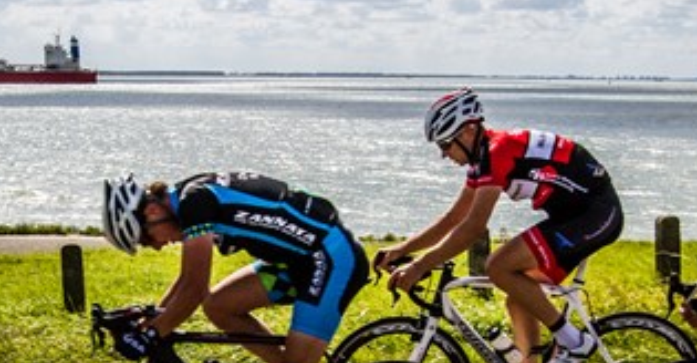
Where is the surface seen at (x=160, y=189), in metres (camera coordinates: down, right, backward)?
(0.03, -0.83, -5.30)

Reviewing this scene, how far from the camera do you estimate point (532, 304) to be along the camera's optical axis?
684 centimetres

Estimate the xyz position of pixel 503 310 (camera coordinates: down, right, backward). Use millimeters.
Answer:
(1121, 1331, -10473)

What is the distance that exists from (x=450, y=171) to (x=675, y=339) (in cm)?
5921

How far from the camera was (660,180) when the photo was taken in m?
59.6

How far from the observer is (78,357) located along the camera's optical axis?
29.2 feet

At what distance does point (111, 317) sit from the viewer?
5386mm

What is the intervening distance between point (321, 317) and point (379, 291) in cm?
890

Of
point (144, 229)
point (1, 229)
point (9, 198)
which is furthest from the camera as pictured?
point (9, 198)

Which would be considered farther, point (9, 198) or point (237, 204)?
point (9, 198)

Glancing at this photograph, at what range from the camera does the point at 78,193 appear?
173 ft

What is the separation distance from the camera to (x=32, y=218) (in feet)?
136

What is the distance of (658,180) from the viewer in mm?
59616

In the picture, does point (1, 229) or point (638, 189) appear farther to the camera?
point (638, 189)

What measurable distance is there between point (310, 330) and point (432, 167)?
63383 millimetres

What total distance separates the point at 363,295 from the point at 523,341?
22.1 feet

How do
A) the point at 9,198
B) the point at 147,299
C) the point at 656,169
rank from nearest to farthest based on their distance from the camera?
the point at 147,299 → the point at 9,198 → the point at 656,169

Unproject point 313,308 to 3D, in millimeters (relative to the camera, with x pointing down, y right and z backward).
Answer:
(581, -162, -5475)

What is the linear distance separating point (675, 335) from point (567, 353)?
108 centimetres

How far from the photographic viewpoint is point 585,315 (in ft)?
23.5

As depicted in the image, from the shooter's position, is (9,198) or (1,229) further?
(9,198)

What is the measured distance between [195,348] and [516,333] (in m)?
2.76

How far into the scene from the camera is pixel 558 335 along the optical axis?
22.5ft
